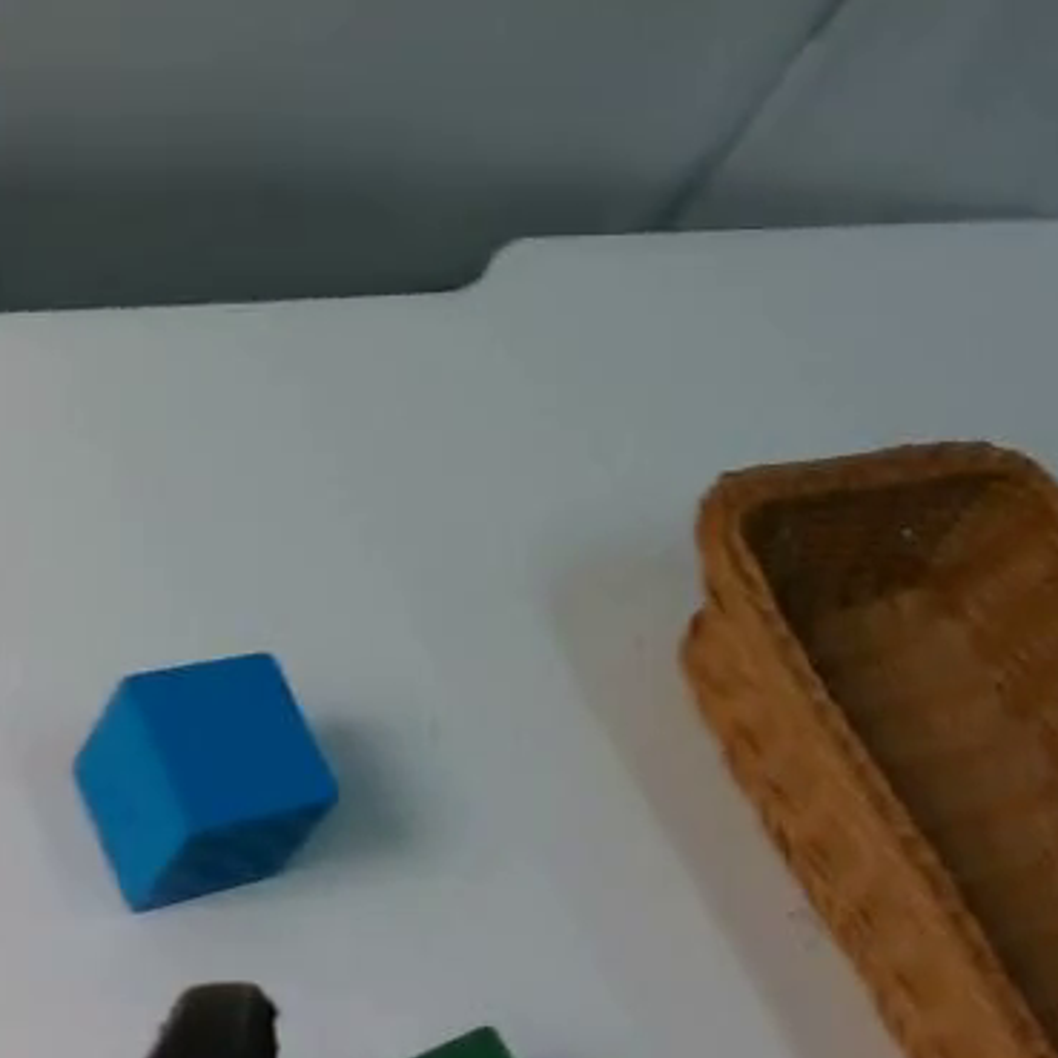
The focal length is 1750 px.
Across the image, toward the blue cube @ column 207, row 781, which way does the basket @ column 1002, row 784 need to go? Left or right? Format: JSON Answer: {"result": "left"}
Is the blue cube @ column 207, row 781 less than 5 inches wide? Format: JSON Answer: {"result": true}
